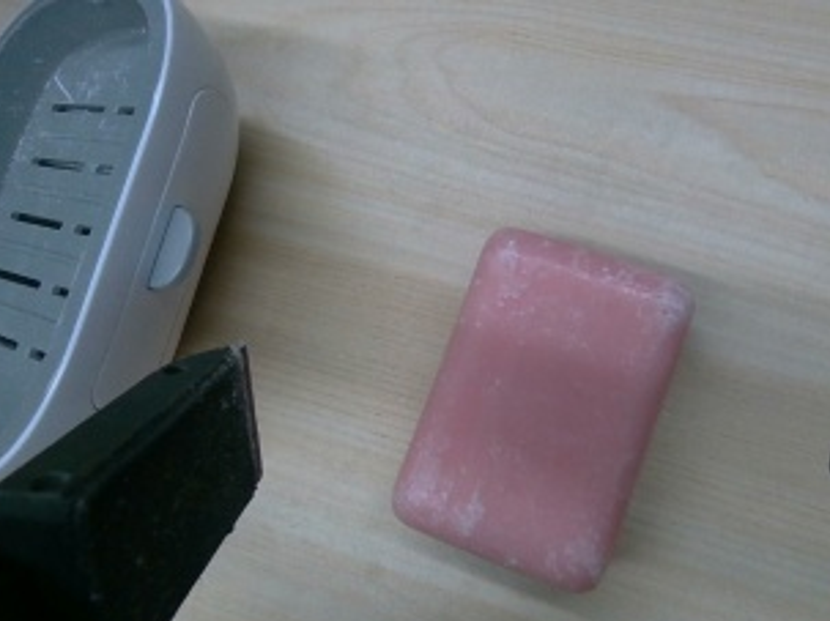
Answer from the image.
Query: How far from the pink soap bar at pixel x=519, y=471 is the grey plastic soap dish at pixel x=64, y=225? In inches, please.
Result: approximately 5.2 inches
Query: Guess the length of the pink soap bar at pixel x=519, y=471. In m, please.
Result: approximately 0.074 metres
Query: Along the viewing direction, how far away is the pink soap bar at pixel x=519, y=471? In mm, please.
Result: approximately 134 millimetres
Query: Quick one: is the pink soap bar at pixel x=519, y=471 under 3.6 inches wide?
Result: yes
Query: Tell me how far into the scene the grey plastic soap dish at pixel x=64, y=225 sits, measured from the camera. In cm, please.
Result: approximately 15.3 centimetres
